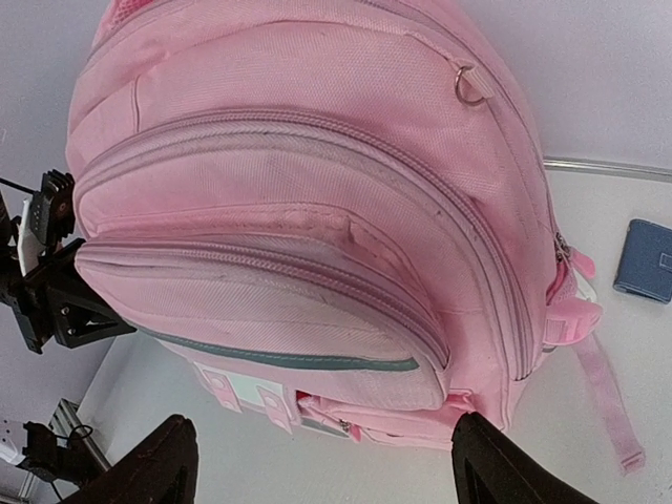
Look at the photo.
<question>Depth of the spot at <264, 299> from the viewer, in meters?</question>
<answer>Approx. 0.131 m.</answer>
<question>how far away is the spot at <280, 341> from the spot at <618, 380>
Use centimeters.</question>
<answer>Approx. 36.9 cm.</answer>
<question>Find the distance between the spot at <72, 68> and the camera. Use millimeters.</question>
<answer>Approx. 553 mm.</answer>
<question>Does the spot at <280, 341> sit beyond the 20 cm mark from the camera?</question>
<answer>No.</answer>
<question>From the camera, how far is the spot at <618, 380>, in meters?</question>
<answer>Approx. 0.281 m.</answer>
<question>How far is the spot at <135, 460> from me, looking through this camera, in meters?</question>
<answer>Approx. 0.063 m.</answer>
